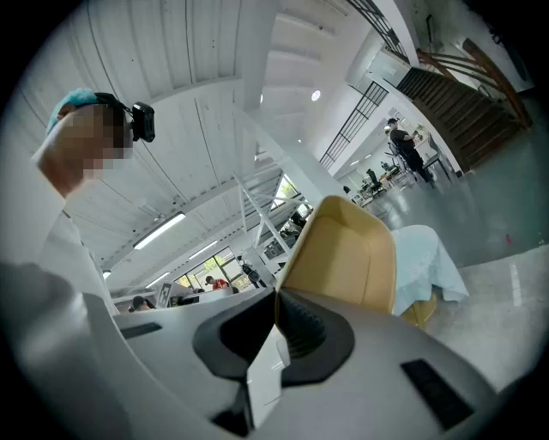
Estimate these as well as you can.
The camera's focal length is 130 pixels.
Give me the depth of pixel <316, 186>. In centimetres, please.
about 103.4 centimetres
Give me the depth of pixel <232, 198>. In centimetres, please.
about 329.9 centimetres
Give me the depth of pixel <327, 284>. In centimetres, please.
about 14.2 centimetres
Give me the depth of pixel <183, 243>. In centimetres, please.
about 351.4 centimetres
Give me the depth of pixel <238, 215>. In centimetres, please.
about 419.7 centimetres
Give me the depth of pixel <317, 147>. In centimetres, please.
about 616.0 centimetres
